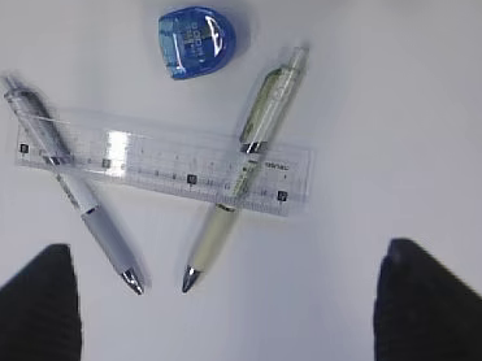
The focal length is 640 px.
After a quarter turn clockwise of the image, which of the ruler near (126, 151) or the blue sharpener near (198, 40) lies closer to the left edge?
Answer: the ruler
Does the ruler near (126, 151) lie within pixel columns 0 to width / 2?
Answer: yes
